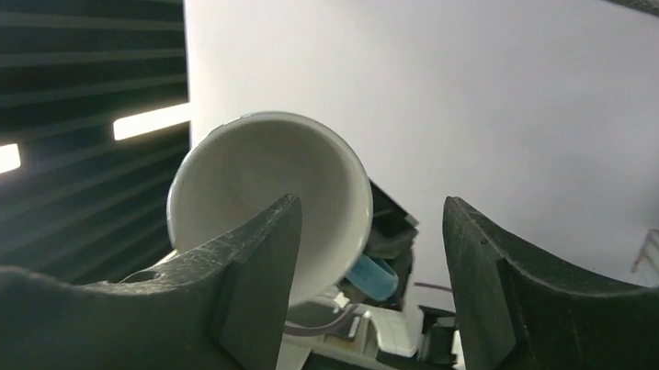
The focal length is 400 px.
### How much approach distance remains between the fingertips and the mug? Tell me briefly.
35mm ahead.

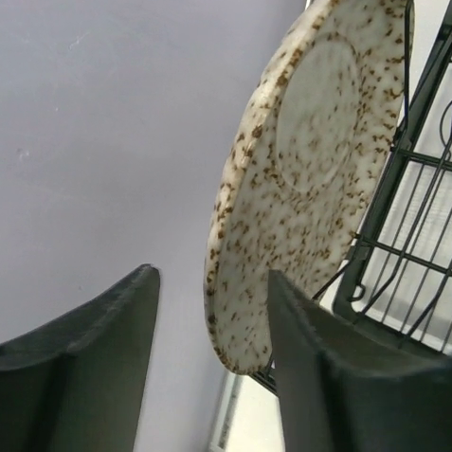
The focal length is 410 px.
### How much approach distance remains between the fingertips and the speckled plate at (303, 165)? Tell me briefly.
50mm ahead.

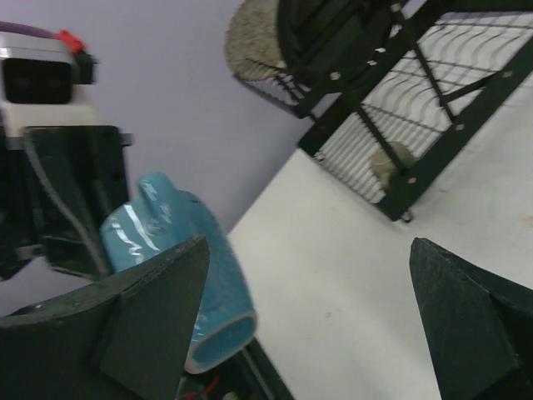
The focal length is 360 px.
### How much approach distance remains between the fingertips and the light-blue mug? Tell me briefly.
51mm ahead.

